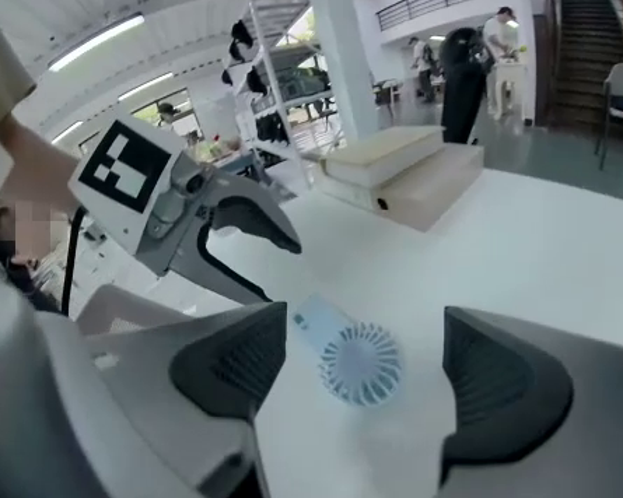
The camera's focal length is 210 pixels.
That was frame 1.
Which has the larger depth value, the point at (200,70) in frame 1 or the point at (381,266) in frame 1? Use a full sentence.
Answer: Between the point at (200,70) in frame 1 and the point at (381,266) in frame 1, the more distant from the lens is the point at (200,70) in frame 1.
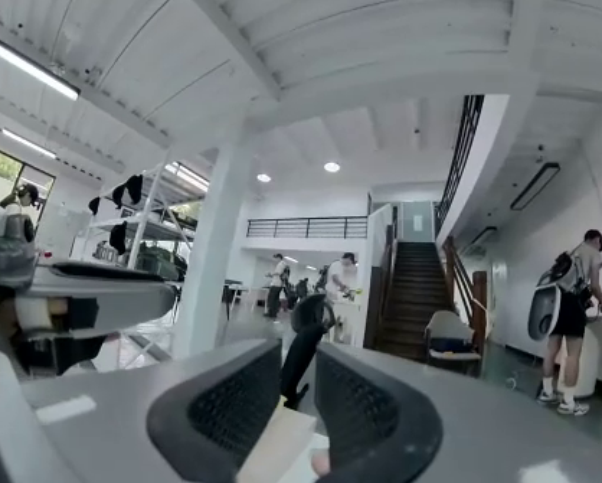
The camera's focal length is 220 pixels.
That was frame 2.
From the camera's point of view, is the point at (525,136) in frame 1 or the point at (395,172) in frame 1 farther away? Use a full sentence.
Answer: Depth comparison of the point at (395,172) in frame 1 and the point at (525,136) in frame 1: the farther is the point at (525,136) in frame 1.
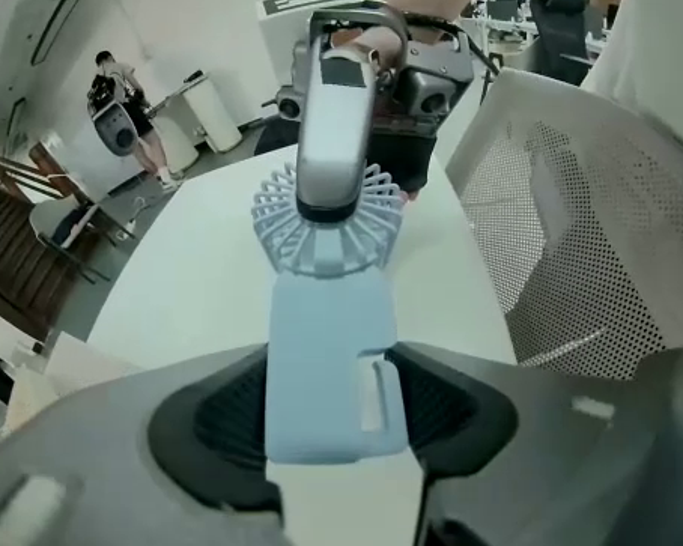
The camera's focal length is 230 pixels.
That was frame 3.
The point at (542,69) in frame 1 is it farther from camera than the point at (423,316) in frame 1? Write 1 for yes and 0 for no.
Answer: 1
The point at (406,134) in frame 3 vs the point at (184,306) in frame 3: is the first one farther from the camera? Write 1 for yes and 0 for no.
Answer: 0
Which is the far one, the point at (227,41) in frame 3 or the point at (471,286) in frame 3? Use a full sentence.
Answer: Of the point at (227,41) in frame 3 and the point at (471,286) in frame 3, the one sitting further away is the point at (227,41) in frame 3.
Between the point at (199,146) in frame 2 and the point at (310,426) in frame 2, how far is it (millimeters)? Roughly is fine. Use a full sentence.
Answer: The real-world distance between the point at (310,426) in frame 2 and the point at (199,146) in frame 2 is approximately 2794 mm.
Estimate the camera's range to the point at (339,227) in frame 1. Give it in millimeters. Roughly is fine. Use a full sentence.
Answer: The camera's distance to the point at (339,227) in frame 1 comes out to 372 mm.
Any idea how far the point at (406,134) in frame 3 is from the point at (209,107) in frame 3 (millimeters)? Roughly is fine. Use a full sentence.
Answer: A string stretched from the point at (406,134) in frame 3 to the point at (209,107) in frame 3 would measure 2340 mm.
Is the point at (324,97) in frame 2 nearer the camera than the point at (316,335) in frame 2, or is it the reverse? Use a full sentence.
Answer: Of the two, the point at (324,97) in frame 2 and the point at (316,335) in frame 2, the one nearest the camera is the point at (316,335) in frame 2.
